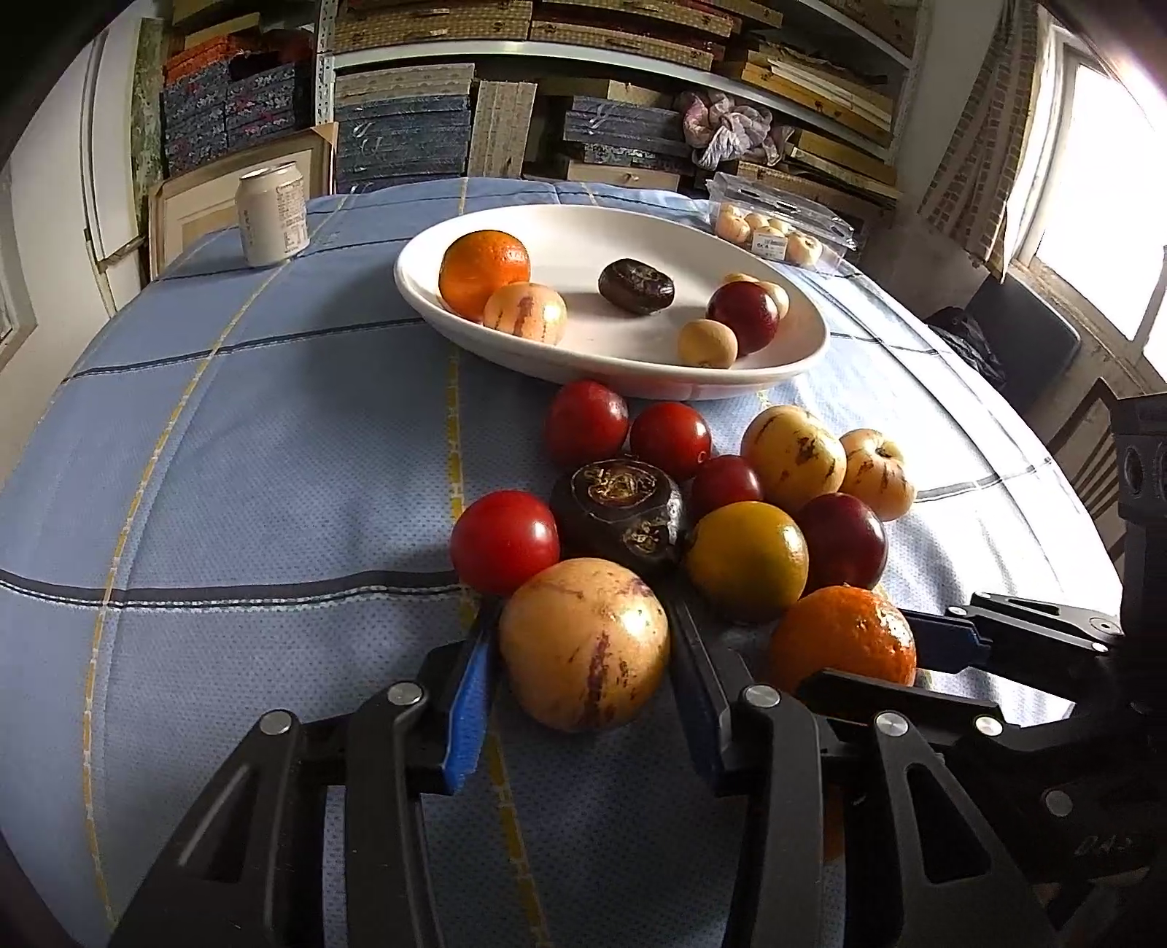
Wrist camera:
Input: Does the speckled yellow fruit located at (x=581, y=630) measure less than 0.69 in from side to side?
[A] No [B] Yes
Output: [A] No
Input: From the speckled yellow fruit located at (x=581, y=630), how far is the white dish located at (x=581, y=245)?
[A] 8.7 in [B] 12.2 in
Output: [B] 12.2 in
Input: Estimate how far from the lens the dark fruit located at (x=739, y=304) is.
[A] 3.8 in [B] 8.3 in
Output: [B] 8.3 in
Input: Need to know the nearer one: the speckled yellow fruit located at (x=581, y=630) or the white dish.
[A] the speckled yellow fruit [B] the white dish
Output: [A] the speckled yellow fruit
